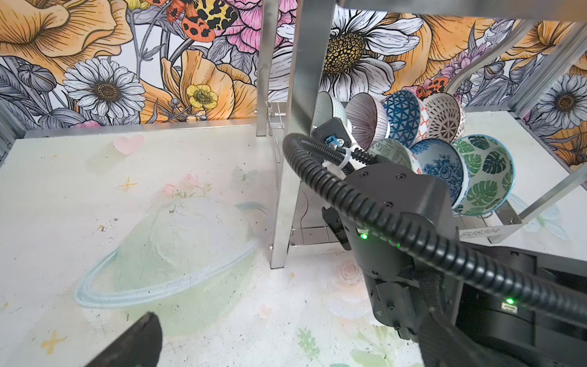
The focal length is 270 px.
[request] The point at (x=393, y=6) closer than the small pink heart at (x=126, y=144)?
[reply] Yes
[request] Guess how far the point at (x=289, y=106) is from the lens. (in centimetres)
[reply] 19.2 centimetres
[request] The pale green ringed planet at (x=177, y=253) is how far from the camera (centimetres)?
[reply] 39.4 centimetres
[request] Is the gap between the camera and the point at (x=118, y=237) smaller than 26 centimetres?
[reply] No
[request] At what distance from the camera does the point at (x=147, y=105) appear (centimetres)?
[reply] 53.4 centimetres
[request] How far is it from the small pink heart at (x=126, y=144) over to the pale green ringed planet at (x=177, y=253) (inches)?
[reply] 9.6 inches
